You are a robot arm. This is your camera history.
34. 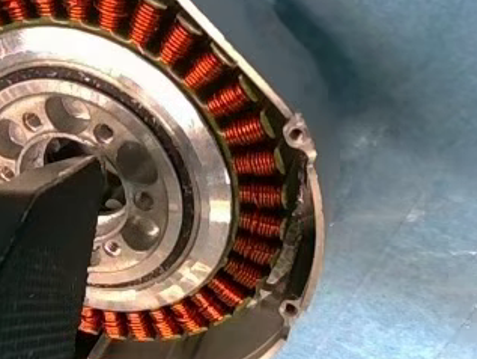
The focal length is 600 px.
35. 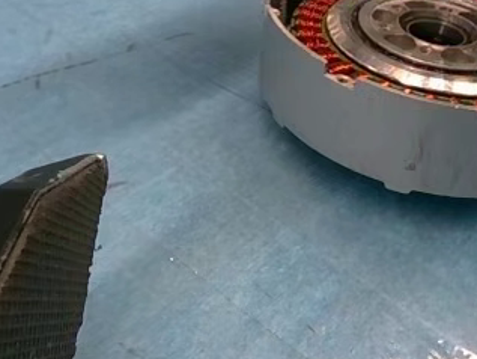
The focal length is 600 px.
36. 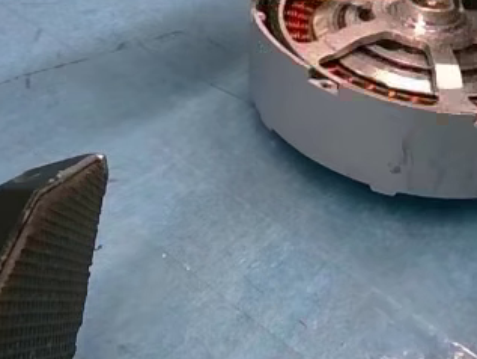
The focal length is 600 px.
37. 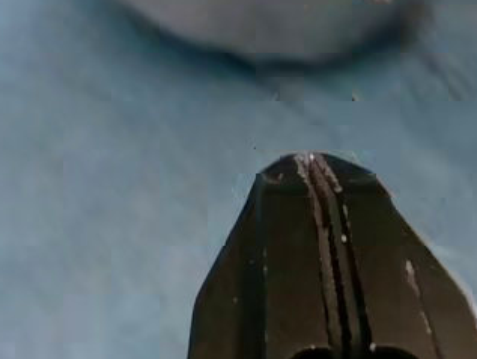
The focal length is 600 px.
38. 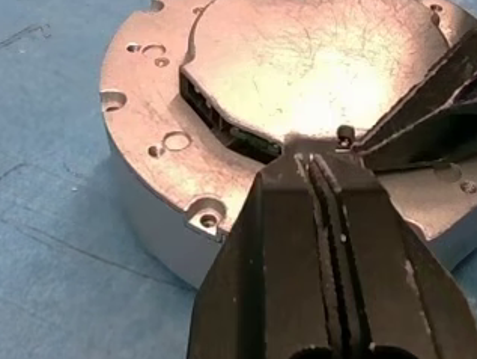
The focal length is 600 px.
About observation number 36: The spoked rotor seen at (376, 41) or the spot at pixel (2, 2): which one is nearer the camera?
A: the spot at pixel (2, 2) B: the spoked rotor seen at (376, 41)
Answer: B
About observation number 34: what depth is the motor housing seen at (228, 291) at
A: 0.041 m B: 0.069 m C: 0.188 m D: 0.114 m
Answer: D
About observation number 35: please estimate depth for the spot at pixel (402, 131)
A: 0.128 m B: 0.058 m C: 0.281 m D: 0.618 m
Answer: A
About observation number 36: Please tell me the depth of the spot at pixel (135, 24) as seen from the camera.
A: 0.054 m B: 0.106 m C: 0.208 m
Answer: C
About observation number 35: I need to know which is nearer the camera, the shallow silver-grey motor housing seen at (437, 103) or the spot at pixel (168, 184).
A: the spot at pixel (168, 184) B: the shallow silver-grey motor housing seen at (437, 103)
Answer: B
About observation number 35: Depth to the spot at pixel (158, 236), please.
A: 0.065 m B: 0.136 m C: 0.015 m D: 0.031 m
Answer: B
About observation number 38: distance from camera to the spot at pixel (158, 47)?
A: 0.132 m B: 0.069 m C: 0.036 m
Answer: A
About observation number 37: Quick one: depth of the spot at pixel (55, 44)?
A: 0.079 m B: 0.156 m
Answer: B
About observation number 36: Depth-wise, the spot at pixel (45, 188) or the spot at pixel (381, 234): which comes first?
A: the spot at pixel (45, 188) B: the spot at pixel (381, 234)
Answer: A
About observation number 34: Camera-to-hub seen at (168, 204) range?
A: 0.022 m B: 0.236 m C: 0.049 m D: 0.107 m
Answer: D
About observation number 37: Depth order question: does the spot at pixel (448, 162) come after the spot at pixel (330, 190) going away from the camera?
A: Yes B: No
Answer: A
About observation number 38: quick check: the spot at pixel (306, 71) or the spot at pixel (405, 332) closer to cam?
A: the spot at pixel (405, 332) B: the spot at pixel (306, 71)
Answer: A
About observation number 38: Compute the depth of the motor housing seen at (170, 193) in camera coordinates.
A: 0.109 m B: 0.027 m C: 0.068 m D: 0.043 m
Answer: A
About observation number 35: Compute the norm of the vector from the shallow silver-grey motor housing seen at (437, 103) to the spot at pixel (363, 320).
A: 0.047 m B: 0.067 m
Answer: A
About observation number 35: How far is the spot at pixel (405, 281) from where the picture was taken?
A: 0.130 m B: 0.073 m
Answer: A
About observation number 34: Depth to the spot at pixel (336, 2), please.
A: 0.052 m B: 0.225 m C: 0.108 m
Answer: C
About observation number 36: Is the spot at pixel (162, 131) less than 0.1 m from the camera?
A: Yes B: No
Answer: B
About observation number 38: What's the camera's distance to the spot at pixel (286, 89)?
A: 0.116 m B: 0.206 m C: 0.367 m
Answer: A
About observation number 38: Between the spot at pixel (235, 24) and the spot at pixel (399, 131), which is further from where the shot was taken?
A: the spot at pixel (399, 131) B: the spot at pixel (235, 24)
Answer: B
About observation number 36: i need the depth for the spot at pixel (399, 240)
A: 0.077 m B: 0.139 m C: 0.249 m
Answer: B
